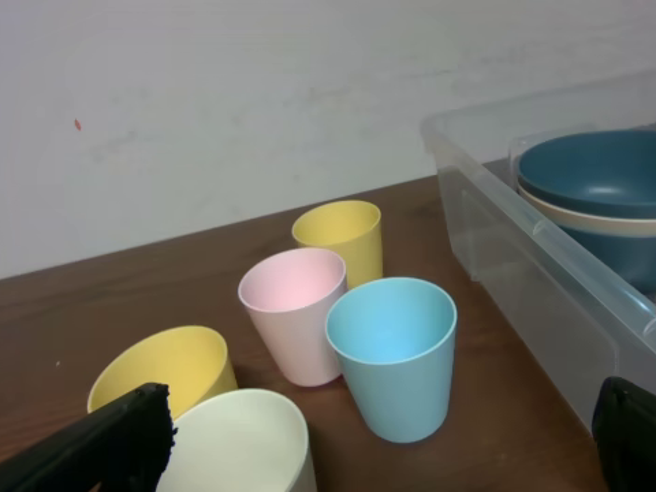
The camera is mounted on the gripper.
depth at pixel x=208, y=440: 23.5 centimetres
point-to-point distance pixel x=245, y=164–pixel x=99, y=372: 28.9 centimetres
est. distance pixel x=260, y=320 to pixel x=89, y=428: 22.0 centimetres
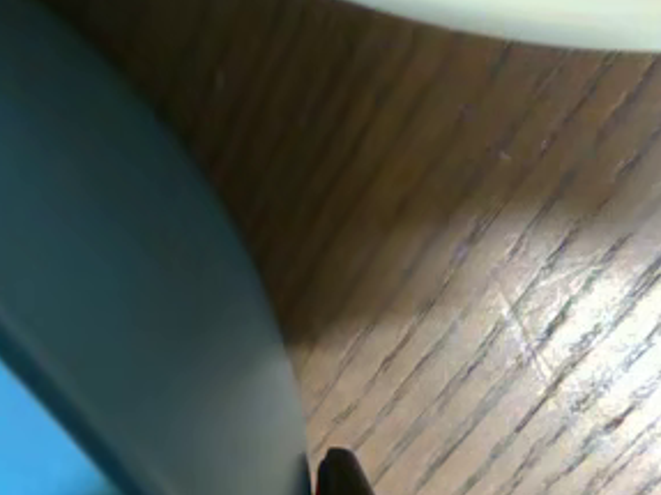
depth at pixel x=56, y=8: 9.9 centimetres
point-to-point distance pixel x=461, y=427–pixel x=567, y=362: 1.9 centimetres
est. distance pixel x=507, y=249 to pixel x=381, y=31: 3.3 centimetres
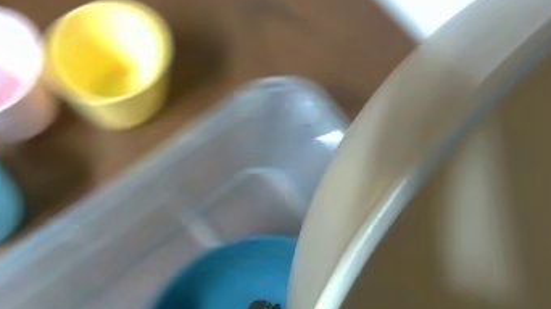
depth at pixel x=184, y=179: 31.2 centimetres
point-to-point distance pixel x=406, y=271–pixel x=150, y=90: 29.0 centimetres
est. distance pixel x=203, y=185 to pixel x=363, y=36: 21.2 centimetres
